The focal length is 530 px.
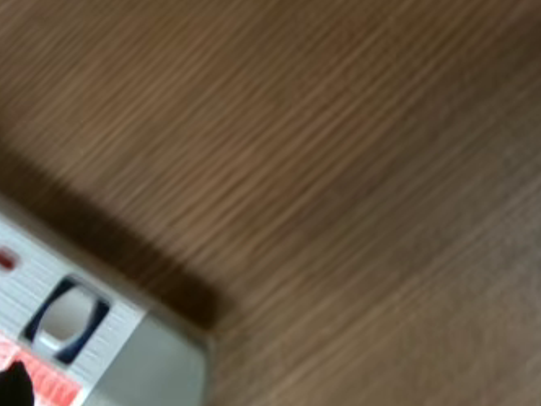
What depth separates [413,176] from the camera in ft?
0.531

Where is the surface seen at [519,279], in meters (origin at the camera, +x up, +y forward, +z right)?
(-0.024, 0.163, 0.078)

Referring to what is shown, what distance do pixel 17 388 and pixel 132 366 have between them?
56mm

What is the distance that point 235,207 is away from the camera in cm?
16.3

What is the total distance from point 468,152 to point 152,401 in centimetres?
11.8

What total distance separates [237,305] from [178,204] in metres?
0.036

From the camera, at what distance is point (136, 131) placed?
0.162 meters

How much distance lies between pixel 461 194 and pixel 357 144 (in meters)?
0.036

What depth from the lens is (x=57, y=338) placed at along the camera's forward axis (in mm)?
143

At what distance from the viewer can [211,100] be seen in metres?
0.162

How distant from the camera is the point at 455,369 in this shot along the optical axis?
0.541 feet

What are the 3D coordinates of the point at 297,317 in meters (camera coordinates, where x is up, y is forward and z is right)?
(-0.035, 0.165, 0.008)

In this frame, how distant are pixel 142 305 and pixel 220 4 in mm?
92

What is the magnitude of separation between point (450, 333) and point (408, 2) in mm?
103

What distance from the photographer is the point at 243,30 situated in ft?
0.527

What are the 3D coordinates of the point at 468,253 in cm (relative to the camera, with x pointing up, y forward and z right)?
(-1.6, 16.3, 6.2)

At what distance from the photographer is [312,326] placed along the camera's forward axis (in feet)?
0.540

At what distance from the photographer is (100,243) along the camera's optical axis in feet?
0.539
